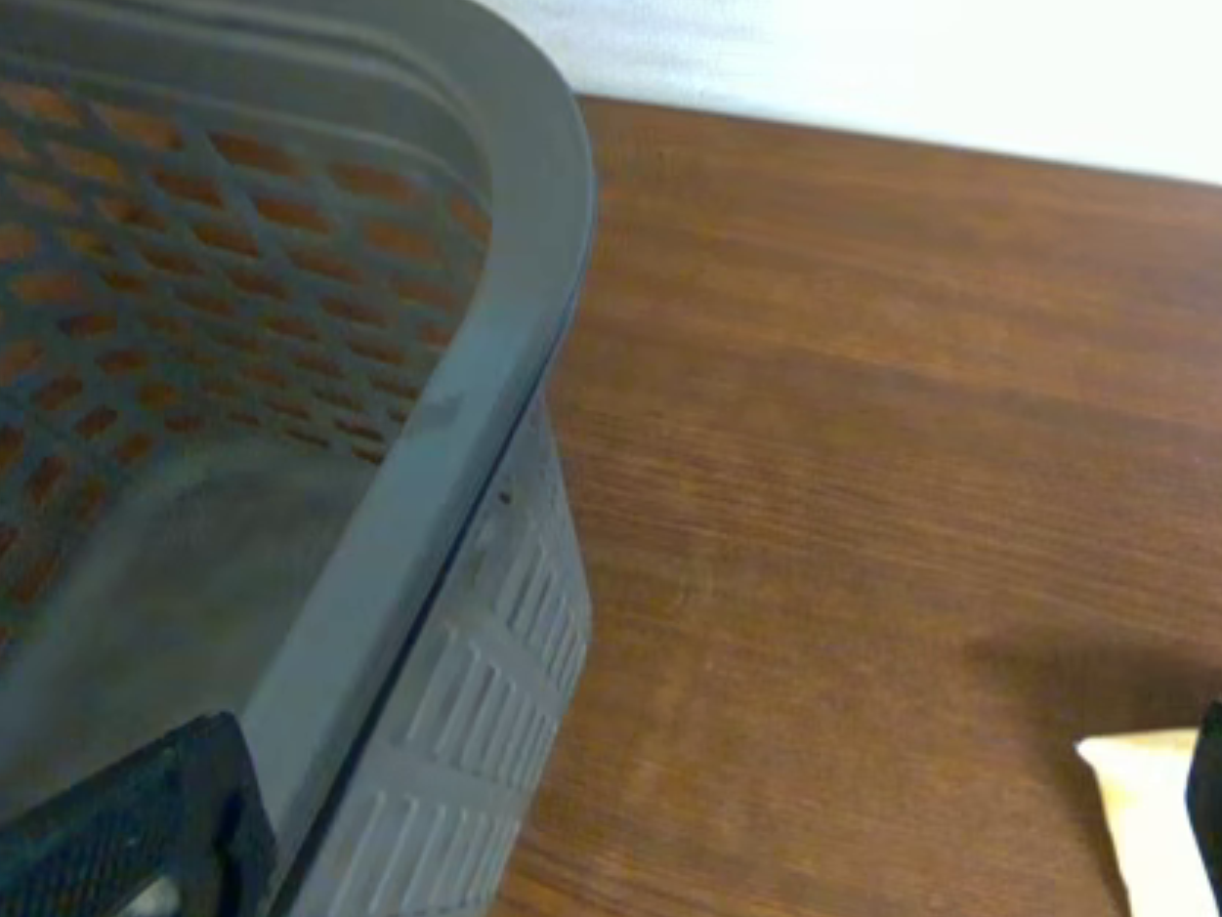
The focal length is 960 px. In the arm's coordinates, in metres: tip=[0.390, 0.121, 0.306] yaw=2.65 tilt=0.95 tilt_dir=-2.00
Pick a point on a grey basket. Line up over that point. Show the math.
Grey basket: at (189, 177)
Spot straight below the gripper: (783, 891)
Error right in the picture: about -0.169 m
Error up in the picture: about 0.180 m
Picture right, in the arm's axes = (cos(yaw), sin(yaw)) = (cos(2.65), sin(2.65)) = (-0.882, 0.472)
Picture up, in the arm's axes = (-sin(yaw), cos(yaw)) = (-0.472, -0.882)
Move = error right * picture right + error up * picture up = -0.169 * (-0.882, 0.472) + 0.180 * (-0.472, -0.882) = (0.064, -0.239) m
Target = tip + move = (0.390, 0.121) + (0.064, -0.239) = (0.454, -0.118) m
Length of the move = sqrt(0.064^2 + (-0.239)^2) = 0.247 m
Lined up to begin with (within 0.02 m)? 0.247 >= 0.02, so no
